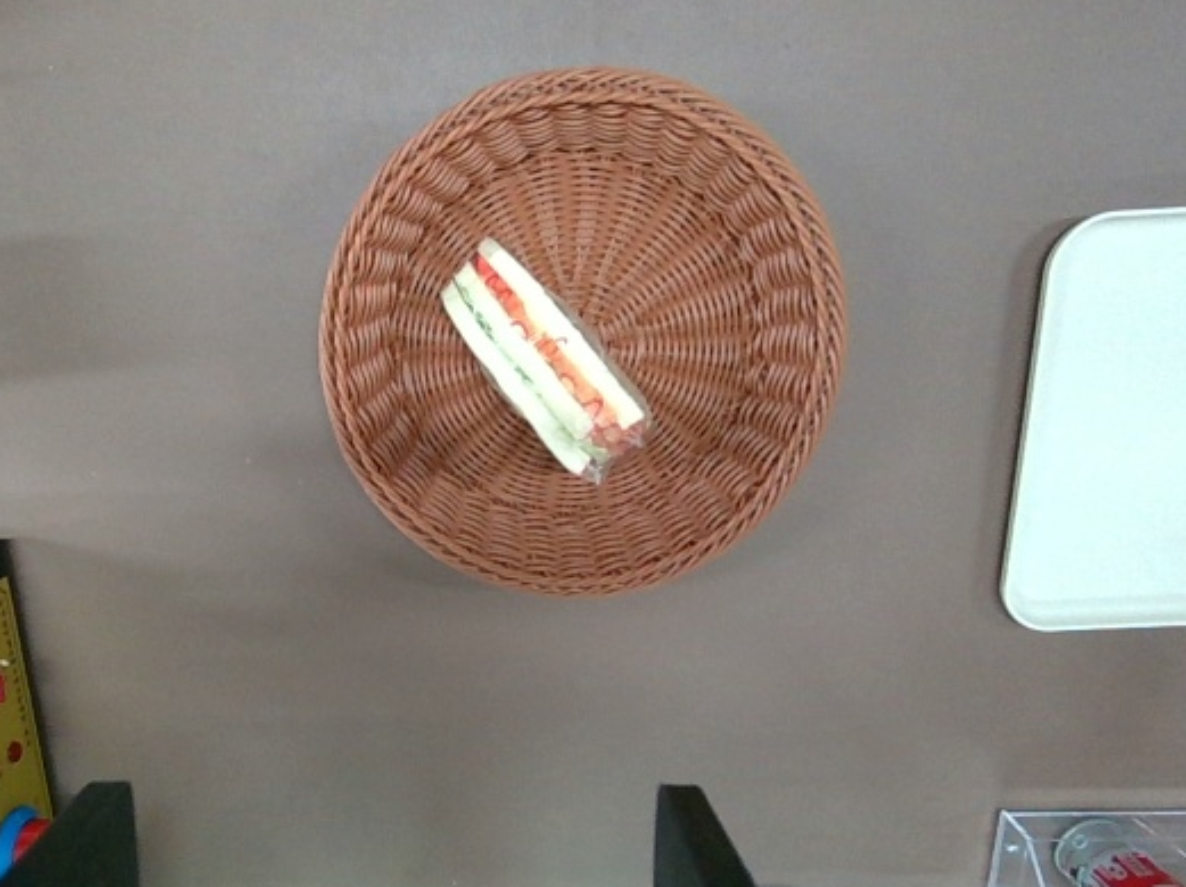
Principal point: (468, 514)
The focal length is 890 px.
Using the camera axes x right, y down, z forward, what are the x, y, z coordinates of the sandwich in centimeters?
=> 3.9, -7.8, 45.8
